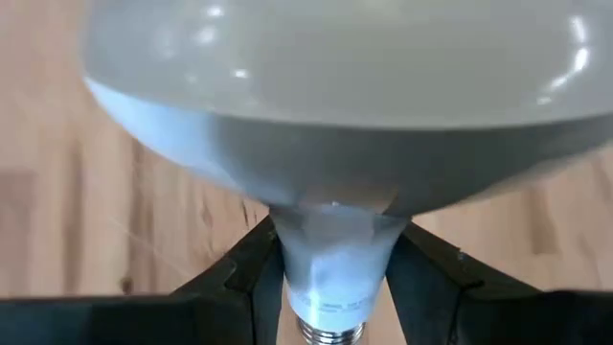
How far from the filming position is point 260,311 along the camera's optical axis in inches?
2.51

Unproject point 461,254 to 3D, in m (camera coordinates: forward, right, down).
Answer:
(0.071, 0.036, 0.019)

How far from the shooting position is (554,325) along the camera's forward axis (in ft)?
0.128

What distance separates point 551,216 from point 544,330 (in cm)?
21.0

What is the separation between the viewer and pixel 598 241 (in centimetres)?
19.9

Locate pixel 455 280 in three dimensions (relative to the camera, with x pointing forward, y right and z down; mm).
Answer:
(60, 29, 22)

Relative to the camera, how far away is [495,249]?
0.194 metres

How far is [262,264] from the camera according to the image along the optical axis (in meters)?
0.068

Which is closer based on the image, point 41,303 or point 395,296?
point 41,303

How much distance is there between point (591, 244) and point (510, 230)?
53 mm

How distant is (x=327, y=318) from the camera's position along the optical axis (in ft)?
0.289

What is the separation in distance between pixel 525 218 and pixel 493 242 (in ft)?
0.097

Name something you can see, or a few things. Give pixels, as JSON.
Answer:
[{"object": "white lightbulb", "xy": [334, 96]}]

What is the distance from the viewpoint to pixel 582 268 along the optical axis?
19.3 centimetres

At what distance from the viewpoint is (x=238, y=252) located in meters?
0.073

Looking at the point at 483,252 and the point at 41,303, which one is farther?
the point at 483,252

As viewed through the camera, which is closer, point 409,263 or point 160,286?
point 409,263

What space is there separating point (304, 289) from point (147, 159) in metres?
0.157
